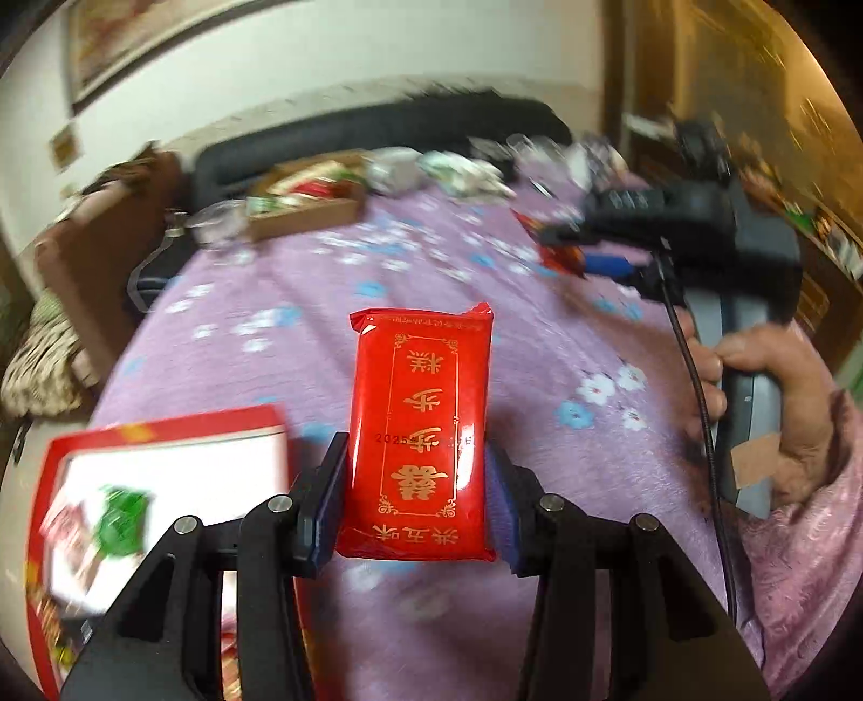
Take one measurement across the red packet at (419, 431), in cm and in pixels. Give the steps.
Physical span ≈ 4.6 cm
Edge pixels: (350, 432), (484, 431)
Span in pixels = √((484 − 350)² + (432 − 431)²) = 134 px
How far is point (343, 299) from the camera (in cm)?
31.4
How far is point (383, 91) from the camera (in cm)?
113.0
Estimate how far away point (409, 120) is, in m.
1.12
